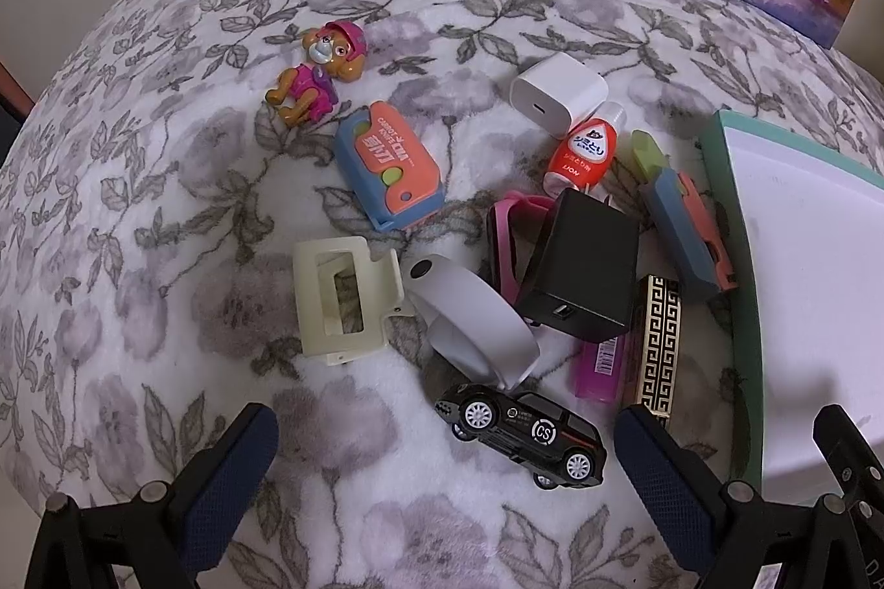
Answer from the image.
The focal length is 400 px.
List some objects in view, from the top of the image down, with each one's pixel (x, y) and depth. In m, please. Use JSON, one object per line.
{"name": "toy dog figurine", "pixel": [338, 49], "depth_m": 0.208}
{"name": "red and white bottle", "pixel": [581, 160], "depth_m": 0.181}
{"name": "blue and orange toy", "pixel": [395, 179], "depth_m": 0.183}
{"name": "blue and orange toy", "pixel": [692, 239], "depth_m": 0.157}
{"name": "cream plastic hair clip", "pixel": [319, 265], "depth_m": 0.165}
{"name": "black box", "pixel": [578, 280], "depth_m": 0.137}
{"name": "purple lighter", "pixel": [598, 374], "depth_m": 0.161}
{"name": "black toy car", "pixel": [558, 446], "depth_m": 0.136}

